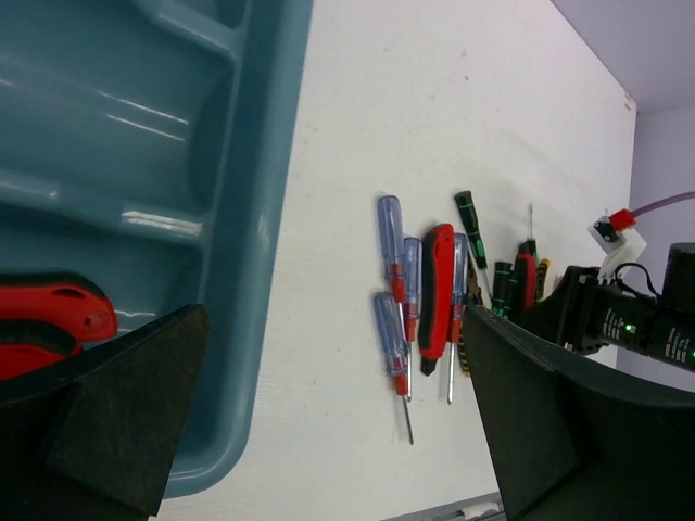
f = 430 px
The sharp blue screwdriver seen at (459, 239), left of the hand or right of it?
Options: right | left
right
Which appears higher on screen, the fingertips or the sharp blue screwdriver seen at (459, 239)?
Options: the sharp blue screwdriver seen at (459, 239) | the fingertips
the sharp blue screwdriver seen at (459, 239)
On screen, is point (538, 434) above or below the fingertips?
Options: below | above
below
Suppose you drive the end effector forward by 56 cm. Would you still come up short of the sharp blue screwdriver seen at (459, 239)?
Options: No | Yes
No
